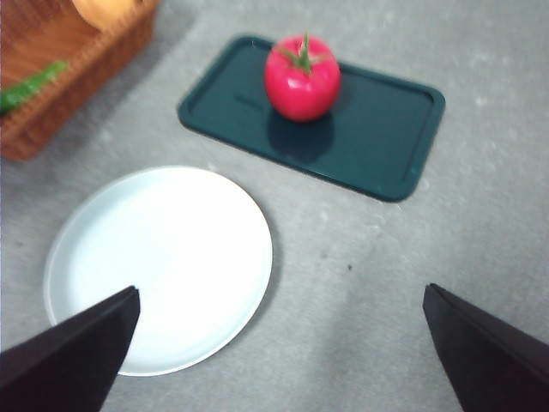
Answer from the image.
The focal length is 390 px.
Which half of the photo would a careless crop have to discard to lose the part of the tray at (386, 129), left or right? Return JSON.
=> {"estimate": "right"}
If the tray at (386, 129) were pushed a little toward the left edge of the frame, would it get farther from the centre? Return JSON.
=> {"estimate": "no"}
